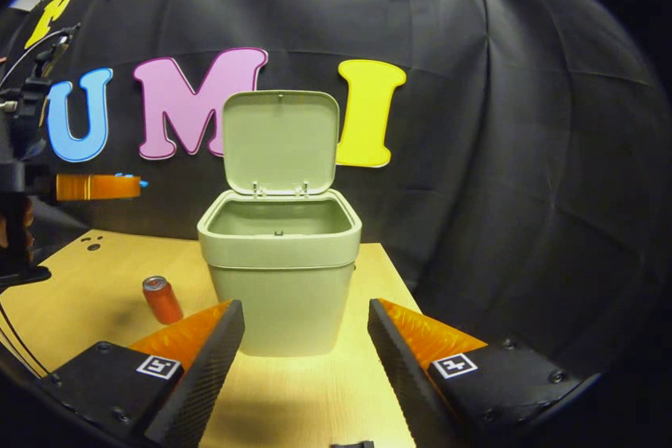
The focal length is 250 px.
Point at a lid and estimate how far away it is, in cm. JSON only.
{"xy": [281, 123], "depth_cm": 40.0}
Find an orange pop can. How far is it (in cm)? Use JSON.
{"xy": [157, 288], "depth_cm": 39.0}
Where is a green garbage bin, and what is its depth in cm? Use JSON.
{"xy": [281, 225], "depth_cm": 49.9}
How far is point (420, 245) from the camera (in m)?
0.768
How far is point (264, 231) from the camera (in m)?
0.502
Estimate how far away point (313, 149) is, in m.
0.425
